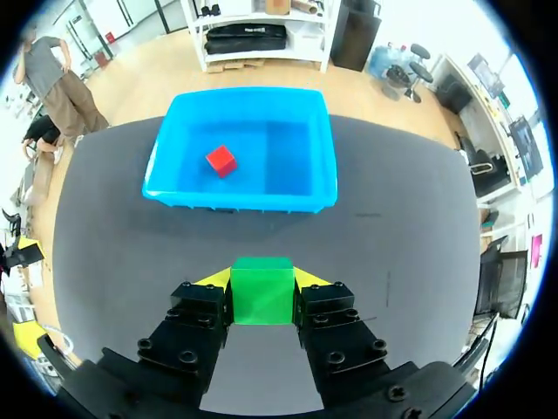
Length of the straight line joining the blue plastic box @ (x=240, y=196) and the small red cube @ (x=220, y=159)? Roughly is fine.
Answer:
Approximately 3 in.
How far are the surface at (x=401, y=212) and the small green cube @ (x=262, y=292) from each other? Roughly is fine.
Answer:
Straight line: 11 in.
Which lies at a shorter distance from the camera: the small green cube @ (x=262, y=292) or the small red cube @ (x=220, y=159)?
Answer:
The small green cube, it seems.
